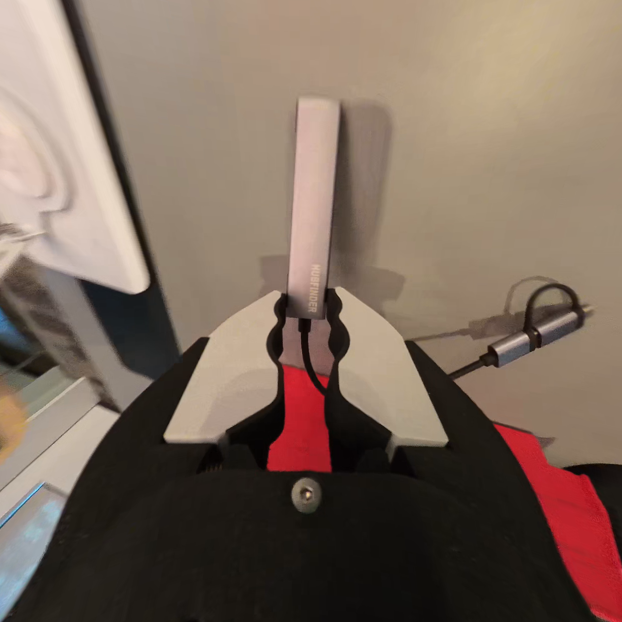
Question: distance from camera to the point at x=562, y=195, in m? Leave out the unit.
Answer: 0.121

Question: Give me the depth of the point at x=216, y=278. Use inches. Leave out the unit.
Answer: 8.6

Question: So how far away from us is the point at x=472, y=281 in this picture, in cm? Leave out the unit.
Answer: 15.7

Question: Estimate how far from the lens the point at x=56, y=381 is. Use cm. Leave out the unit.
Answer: 265.5

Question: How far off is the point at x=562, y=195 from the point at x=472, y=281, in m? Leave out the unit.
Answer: 0.054

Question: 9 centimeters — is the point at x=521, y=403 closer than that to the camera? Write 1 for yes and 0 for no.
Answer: 0

